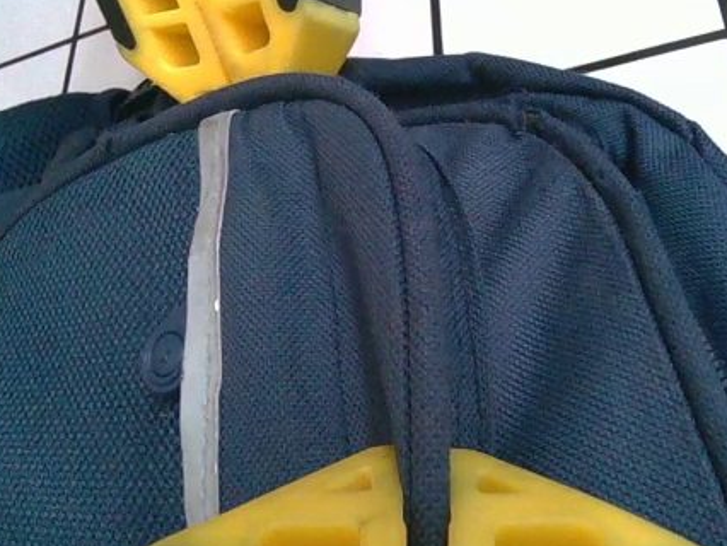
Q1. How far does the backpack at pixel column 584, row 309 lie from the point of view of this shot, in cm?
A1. Its depth is about 12.0 centimetres.

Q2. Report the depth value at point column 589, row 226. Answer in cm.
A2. The depth is 12.8 centimetres.

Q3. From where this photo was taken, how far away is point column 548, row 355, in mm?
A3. Maybe 118 millimetres.

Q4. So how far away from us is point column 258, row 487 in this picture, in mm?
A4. 110 millimetres from the camera.

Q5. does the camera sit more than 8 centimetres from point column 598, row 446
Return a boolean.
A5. true

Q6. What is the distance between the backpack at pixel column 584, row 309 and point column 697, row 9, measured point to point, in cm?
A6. About 15.2 centimetres apart.

